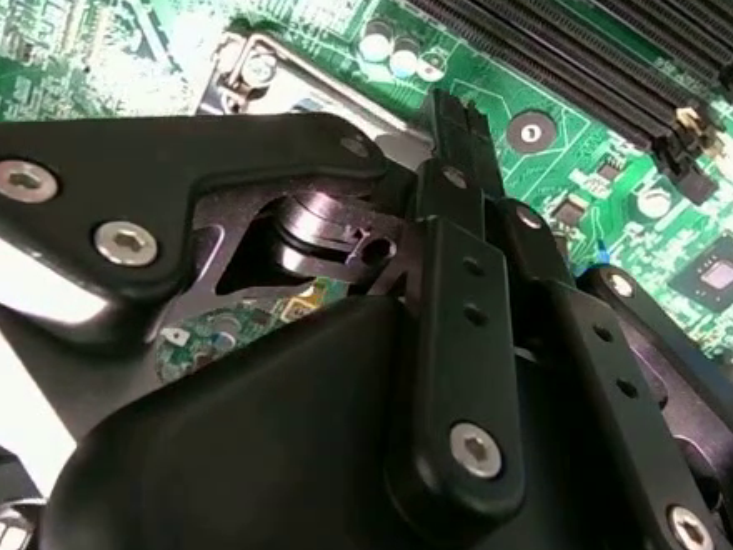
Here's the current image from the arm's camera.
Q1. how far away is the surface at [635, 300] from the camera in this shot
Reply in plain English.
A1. That's 12.6 cm.

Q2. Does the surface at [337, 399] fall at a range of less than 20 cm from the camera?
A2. Yes.

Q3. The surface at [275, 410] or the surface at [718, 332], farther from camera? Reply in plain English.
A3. Farther: the surface at [718, 332]

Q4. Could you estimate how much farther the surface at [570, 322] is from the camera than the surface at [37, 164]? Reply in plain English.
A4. Roughly 2.1 cm farther from the camera.

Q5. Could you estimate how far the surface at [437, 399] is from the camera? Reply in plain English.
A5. The camera is 7.3 cm from the surface at [437, 399].

